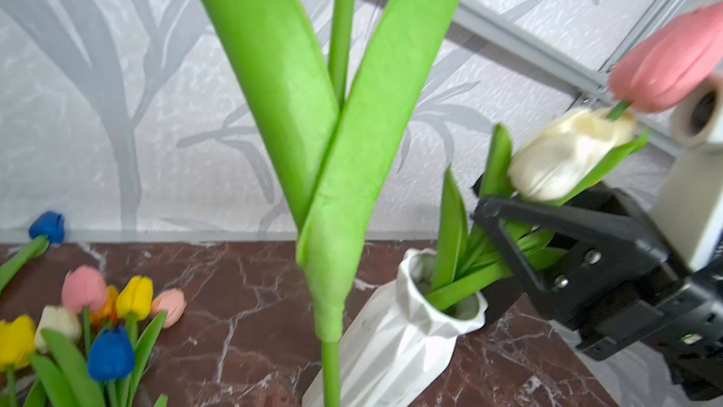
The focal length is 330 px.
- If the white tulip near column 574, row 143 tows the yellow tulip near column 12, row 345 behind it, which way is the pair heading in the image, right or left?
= right
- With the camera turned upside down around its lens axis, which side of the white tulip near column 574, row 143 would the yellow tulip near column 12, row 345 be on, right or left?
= right
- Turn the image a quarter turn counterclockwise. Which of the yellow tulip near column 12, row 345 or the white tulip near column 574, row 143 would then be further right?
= the yellow tulip
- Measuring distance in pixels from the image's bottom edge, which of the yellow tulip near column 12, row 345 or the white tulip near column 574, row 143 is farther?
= the white tulip
